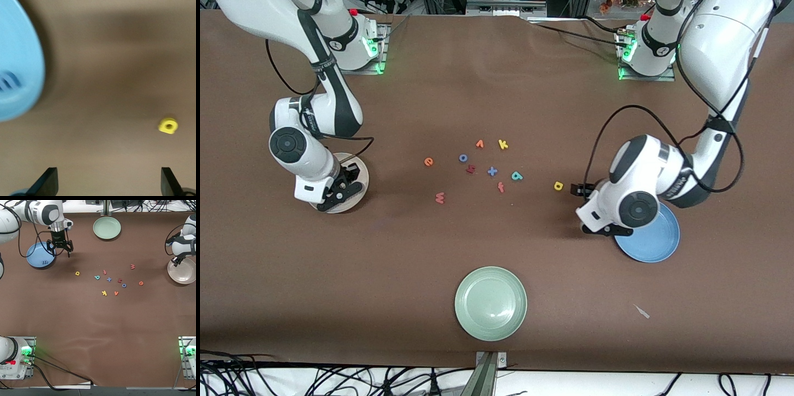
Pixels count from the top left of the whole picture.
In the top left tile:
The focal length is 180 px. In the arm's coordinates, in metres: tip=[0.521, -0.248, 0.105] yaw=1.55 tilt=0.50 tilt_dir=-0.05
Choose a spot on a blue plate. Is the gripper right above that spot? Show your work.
Blue plate: at (16, 35)
Where the gripper would land: (114, 104)
Offset right in the picture ≈ -0.111 m
Offset up in the picture ≈ 0.100 m
Picture right, in the arm's axes = (cos(yaw), sin(yaw)) = (cos(1.55), sin(1.55)) = (0.021, 1.000)
Picture up, in the arm's axes = (-sin(yaw), cos(yaw)) = (-1.000, 0.021)
Move = offset right × picture right + offset up × picture up = -0.111 × (0.021, 1.000) + 0.100 × (-1.000, 0.021) = (-0.102, -0.109) m
New position = tip + move = (0.521, -0.248) + (-0.102, -0.109) = (0.419, -0.357) m
Distance to move = √((-0.102)² + (-0.109)²) = 0.149 m
Lined up (within 0.02 m)? 0.149 ≥ 0.02, so no
